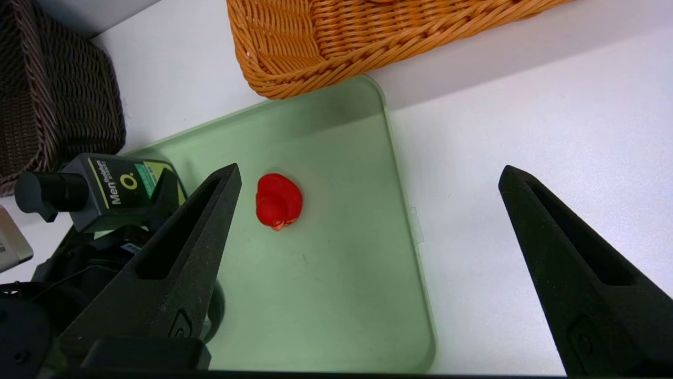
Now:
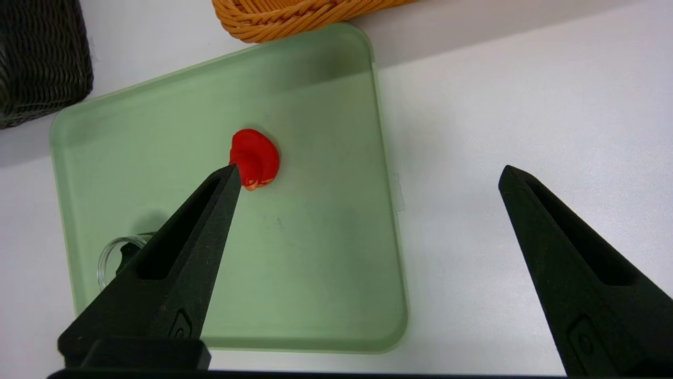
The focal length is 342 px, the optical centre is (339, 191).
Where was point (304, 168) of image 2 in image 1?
[326, 206]
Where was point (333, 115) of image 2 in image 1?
[350, 155]
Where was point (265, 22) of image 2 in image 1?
[288, 81]
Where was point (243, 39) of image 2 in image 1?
[269, 96]
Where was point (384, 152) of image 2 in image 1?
[400, 187]
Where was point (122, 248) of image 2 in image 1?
hidden
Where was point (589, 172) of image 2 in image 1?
[596, 195]
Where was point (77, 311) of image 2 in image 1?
hidden
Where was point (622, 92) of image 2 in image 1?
[617, 120]
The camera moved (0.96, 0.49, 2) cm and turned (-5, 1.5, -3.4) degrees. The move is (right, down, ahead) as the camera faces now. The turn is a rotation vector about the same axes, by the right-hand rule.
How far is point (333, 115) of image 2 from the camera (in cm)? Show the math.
In image 1: (350, 155)
Lens distortion: small
With the camera's turn undone = (350, 155) rotated by (5, -1.5, 3.4) degrees = (344, 125)
Parallax in x = 344 − 333 = 11 px
Pixels from centre = 344 − 339 = 5 px
Depth = (focal length × move right − pixels from centre × move ahead) / parallax = (342 × 0.96 − 5 × 2) / 11 = (328.32 − 10) / 11 = 318.32 / 11 = 28.9 cm
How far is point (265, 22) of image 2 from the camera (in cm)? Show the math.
In image 1: (288, 81)
Lens distortion: small
With the camera's turn undone = (288, 81) rotated by (5, -1.5, 3.4) degrees = (285, 43)
Parallax in y = 43 − 22 = 21 px
Pixels from centre = 43 − 191 = -148 px
Depth = (focal length × move down − pixels from centre × move ahead) / parallax = (342 × 0.49 − (-148) × 2) / 21 = (167.58 − (-296)) / 21 = 463.58 / 21 = 22.1 cm
